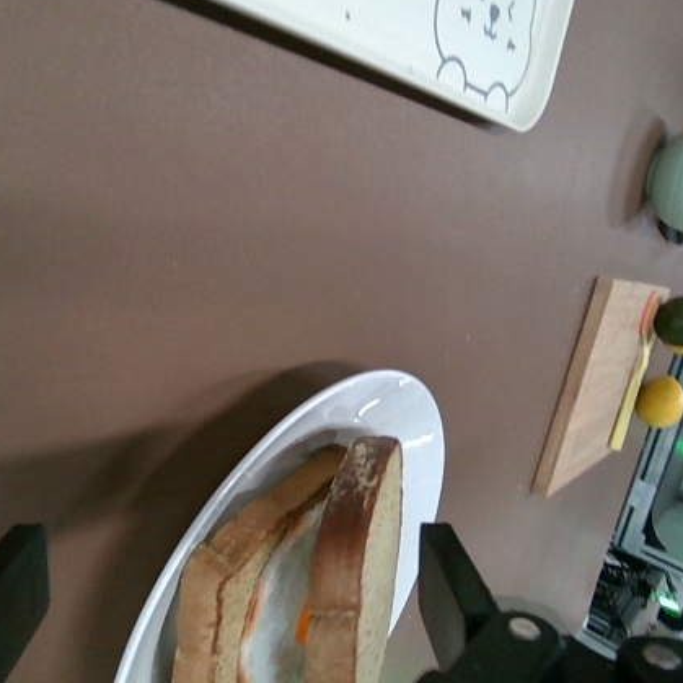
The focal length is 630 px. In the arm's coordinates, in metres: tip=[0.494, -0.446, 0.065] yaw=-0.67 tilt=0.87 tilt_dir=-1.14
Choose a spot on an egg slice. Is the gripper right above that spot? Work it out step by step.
Egg slice: pixel (271, 651)
Going straight down, the gripper lands at: (93, 431)
Gap right in the picture ≈ 0.037 m
Gap up in the picture ≈ -0.108 m
Picture right, in the arm's axes = (cos(yaw), sin(yaw)) = (cos(-0.67), sin(-0.67)) = (0.784, -0.621)
Picture up, in the arm's axes = (-sin(yaw), cos(yaw)) = (0.621, 0.784)
Move = gap right × picture right + gap up × picture up = 0.037 × (0.784, -0.621) + (-0.108) × (0.621, 0.784) = (-0.038, -0.108) m
New position = tip + move = (0.494, -0.446) + (-0.038, -0.108) = (0.456, -0.554) m
Length of the move = √((-0.038)² + (-0.108)²) = 0.114 m
Lined up (within 0.02 m)? 0.114 ≥ 0.02, so no
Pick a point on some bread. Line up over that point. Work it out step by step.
Bread: pixel (357, 540)
Going straight down, the gripper lands at: (93, 431)
Gap right in the picture ≈ 0.058 m
Gap up in the picture ≈ -0.048 m
Picture right, in the arm's axes = (cos(yaw), sin(yaw)) = (cos(-0.67), sin(-0.67)) = (0.784, -0.621)
Picture up, in the arm's axes = (-sin(yaw), cos(yaw)) = (0.621, 0.784)
Move = gap right × picture right + gap up × picture up = 0.058 × (0.784, -0.621) + (-0.048) × (0.621, 0.784) = (0.016, -0.074) m
New position = tip + move = (0.494, -0.446) + (0.016, -0.074) = (0.510, -0.520) m
Length of the move = √(0.016² + (-0.074)²) = 0.076 m
Lined up before moving (within 0.02 m)? 0.076 ≥ 0.02, so no
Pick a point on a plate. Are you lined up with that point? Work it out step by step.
Plate: pixel (375, 401)
Going straight down, the gripper lands at: (93, 431)
Gap right in the picture ≈ 0.129 m
Gap up in the picture ≈ -0.045 m (as if seen from straight overhead; perspective puts the point's pixel above the landing spot)
Picture right, in the arm's axes = (cos(yaw), sin(yaw)) = (cos(-0.67), sin(-0.67)) = (0.784, -0.621)
Picture up, in the arm's axes = (-sin(yaw), cos(yaw)) = (0.621, 0.784)
Move = gap right × picture right + gap up × picture up = 0.129 × (0.784, -0.621) + (-0.045) × (0.621, 0.784) = (0.073, -0.115) m
New position = tip + move = (0.494, -0.446) + (0.073, -0.115) = (0.567, -0.561) m
Length of the move = √(0.073² + (-0.115)²) = 0.136 m
Lined up (within 0.02 m)? 0.136 ≥ 0.02, so no
